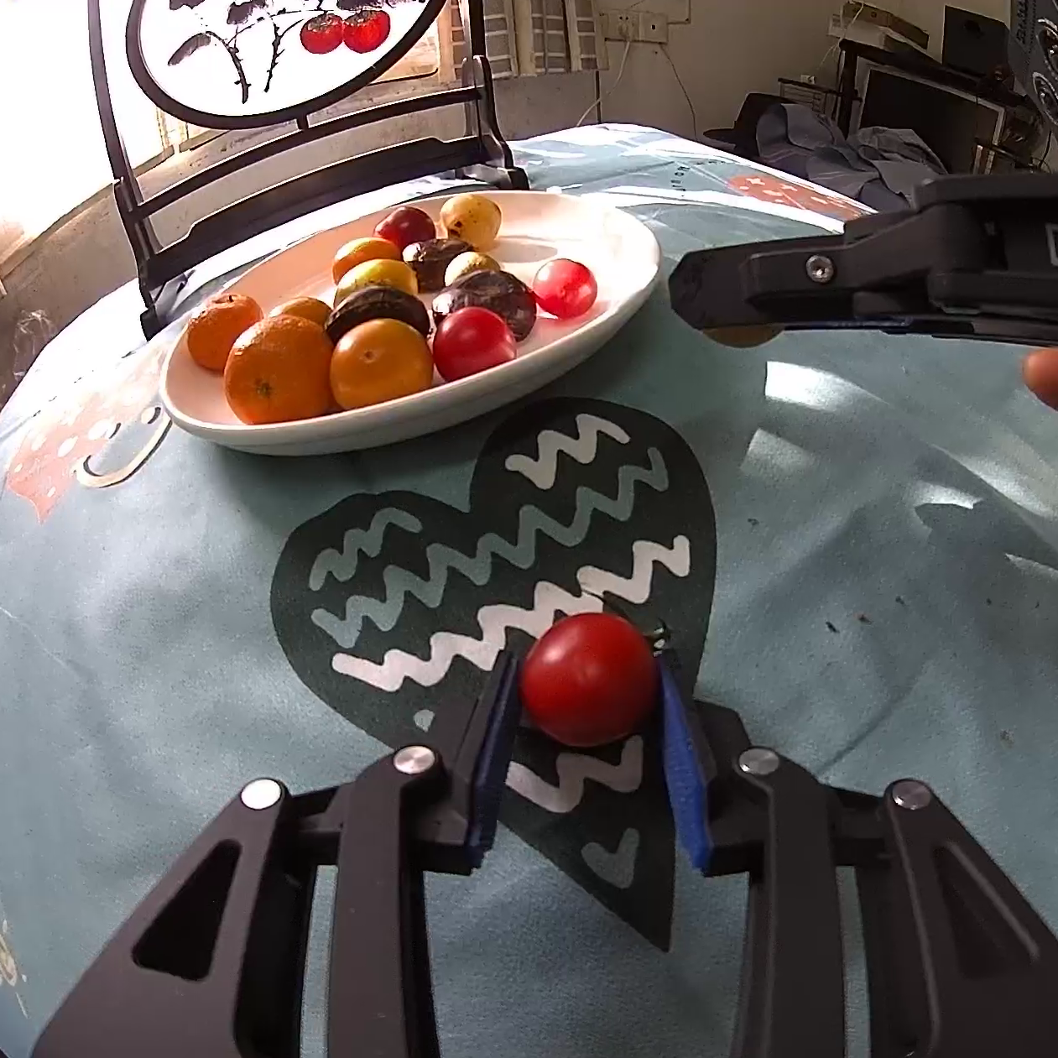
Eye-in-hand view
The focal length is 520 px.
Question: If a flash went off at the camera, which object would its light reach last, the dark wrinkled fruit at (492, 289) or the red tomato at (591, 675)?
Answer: The dark wrinkled fruit

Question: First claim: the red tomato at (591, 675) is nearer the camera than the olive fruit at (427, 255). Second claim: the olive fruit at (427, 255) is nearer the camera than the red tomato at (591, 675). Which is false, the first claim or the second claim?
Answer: The second claim

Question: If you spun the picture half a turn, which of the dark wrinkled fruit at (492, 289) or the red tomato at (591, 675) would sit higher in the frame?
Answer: The red tomato

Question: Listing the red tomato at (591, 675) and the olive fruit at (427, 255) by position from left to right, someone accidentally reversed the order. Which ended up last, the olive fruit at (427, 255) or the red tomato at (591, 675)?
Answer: The olive fruit

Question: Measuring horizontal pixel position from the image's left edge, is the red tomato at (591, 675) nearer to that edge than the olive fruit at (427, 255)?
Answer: No

